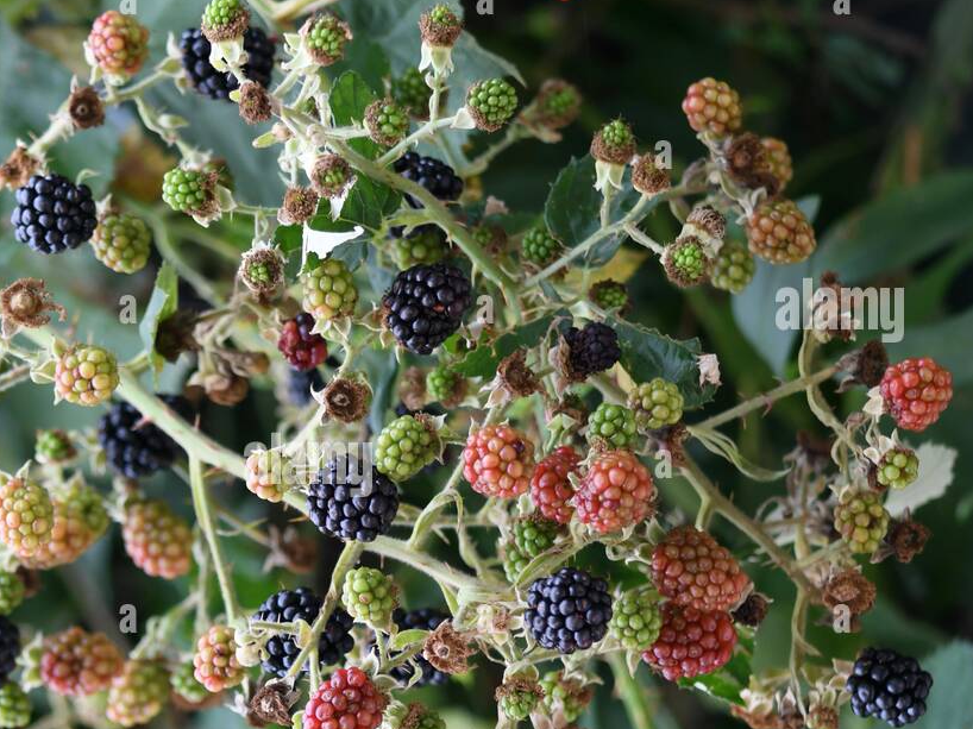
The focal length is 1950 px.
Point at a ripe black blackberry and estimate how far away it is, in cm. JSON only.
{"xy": [302, 610], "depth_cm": 36.8}
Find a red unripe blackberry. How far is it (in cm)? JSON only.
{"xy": [343, 714], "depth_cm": 34.7}
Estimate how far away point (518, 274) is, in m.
0.373
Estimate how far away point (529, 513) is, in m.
0.354
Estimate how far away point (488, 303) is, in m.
0.363
